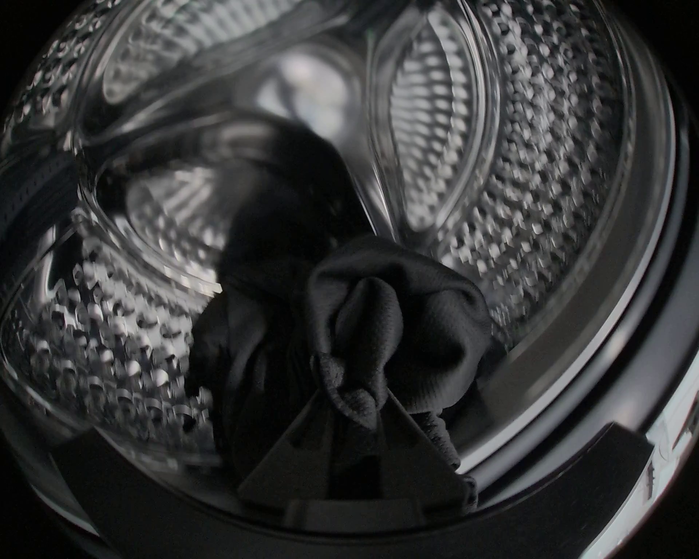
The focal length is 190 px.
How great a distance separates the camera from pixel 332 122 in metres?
0.13

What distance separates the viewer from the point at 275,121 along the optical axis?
4.70 inches

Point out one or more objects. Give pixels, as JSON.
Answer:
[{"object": "drum", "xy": [553, 182]}, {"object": "black garment", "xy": [407, 313]}]

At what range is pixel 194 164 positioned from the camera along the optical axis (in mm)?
120

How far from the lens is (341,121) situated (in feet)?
0.43

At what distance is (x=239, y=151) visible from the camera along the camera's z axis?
0.13 meters

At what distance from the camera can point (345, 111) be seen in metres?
0.13

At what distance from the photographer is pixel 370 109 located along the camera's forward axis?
0.13 meters
